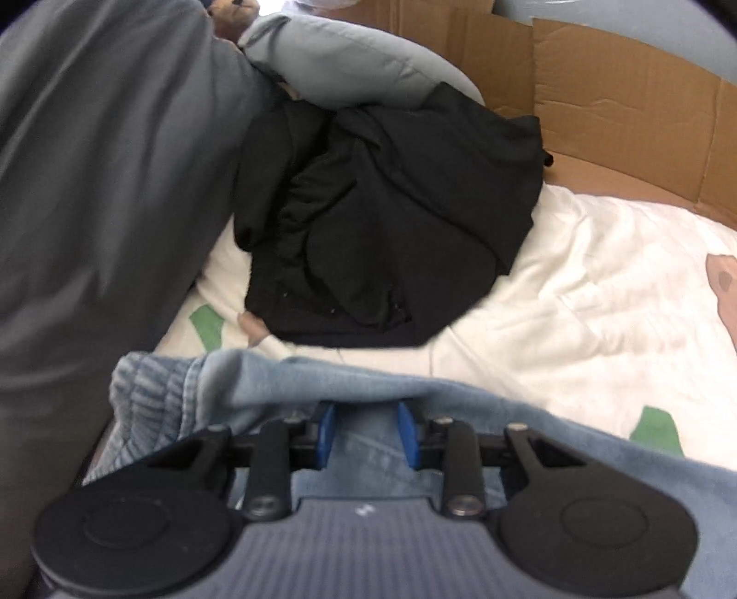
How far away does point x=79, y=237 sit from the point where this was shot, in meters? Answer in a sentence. In this image, the depth of point x=79, y=237 is roughly 0.186 meters.
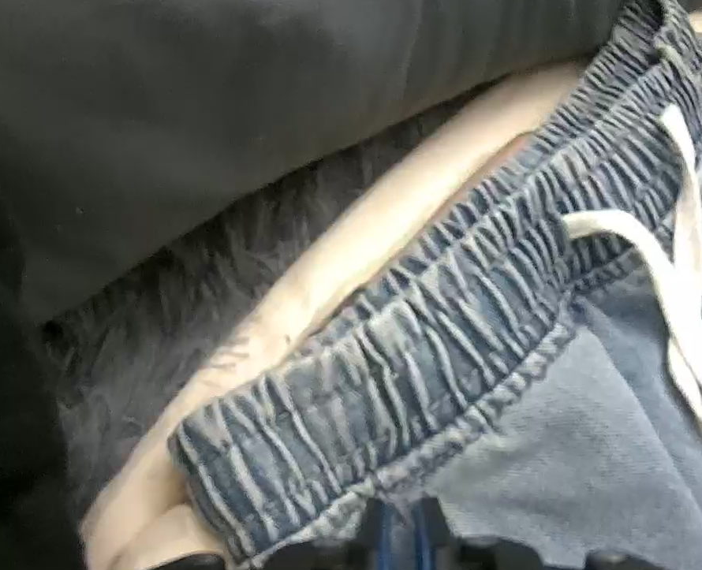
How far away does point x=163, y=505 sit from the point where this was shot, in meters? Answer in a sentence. In this image, the depth of point x=163, y=505 is roughly 0.177 meters.
